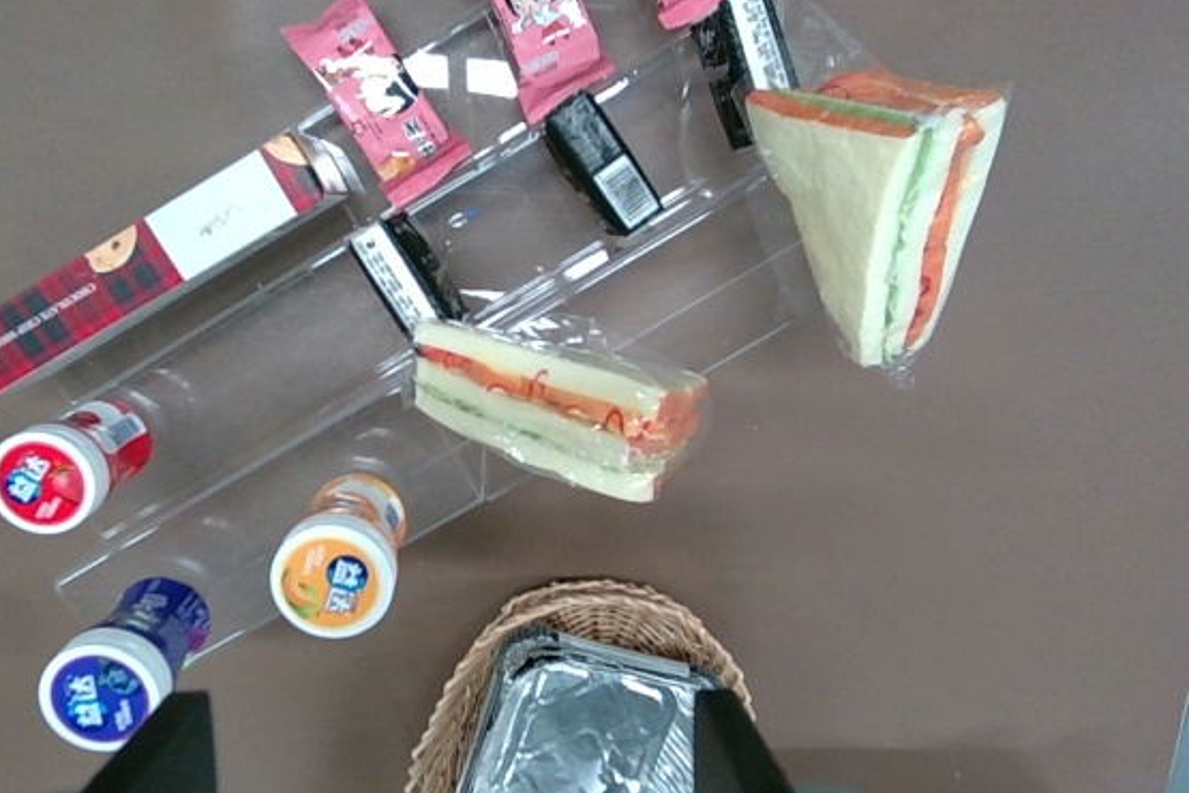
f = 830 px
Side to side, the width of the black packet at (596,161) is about thirty-two millimetres.
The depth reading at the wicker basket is five hundred eighty-two millimetres.
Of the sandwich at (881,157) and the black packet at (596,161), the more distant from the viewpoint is the black packet.
